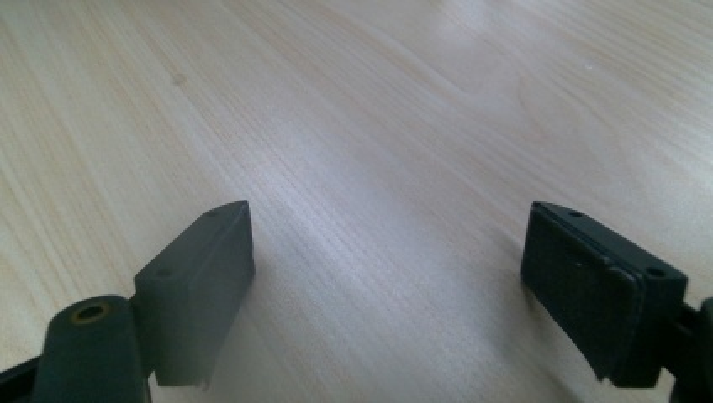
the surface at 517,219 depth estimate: 113 millimetres.
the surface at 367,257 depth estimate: 107 millimetres.
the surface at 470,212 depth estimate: 114 millimetres.
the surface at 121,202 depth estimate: 115 millimetres.
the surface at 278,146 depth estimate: 127 millimetres.
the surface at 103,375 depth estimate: 47 millimetres.
